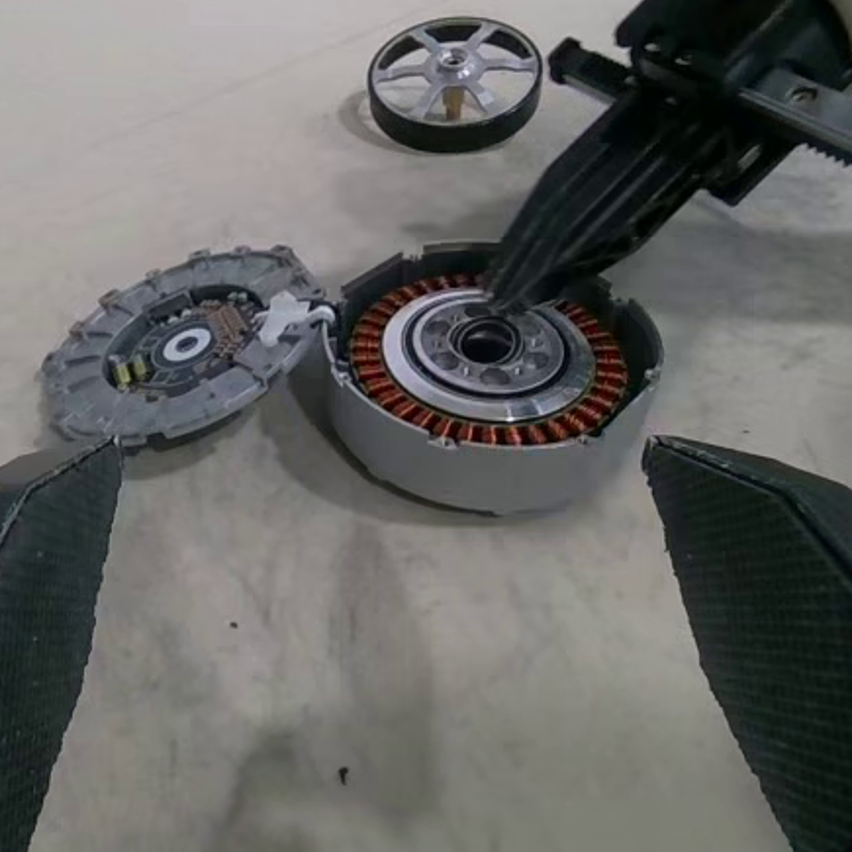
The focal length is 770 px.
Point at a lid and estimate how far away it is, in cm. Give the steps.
Pixel: (181, 339)
Endpoints: (50, 411), (317, 284)
Span in the image = √((317 − 50)² + (411 − 284)²) = 296 px
Actual span ≈ 8.8 cm
Distance = focal length × actual span ÷ span in the image = 770 × 8.8 ÷ 296 = 22.9 cm
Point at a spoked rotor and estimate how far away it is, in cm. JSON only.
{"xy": [453, 83], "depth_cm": 33.6}
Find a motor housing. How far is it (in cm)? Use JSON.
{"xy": [486, 377], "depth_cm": 20.1}
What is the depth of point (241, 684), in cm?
16.8
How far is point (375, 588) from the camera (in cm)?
18.7
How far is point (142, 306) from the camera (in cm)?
26.1
